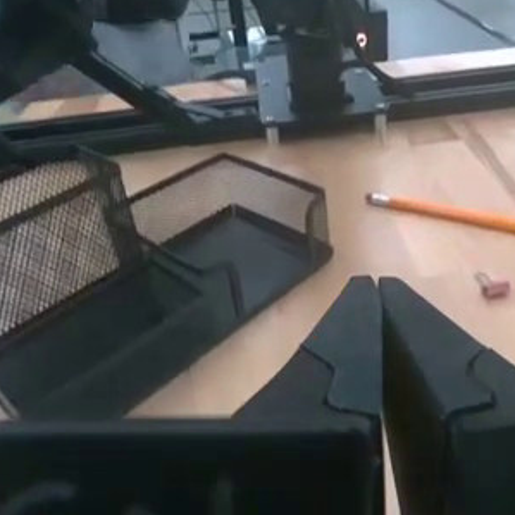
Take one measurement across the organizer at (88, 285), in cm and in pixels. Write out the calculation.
Actual span ≈ 13.8 cm
Opposite edges: (80, 150), (170, 377)
Span in pixels = √((170 - 80)² + (377 - 150)²) = 244 px
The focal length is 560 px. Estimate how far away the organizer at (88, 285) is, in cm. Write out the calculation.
Distance from the camera = focal length × actual span / span in pixels = 560 × 13.8 / 244 = 31.7 cm
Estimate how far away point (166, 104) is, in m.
0.534
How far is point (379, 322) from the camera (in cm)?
8.3
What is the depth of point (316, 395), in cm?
6.2
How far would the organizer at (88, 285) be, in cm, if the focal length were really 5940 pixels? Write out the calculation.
Distance from the camera = focal length × actual span / span in pixels = 5940 × 13.8 / 244 = 336.0 cm
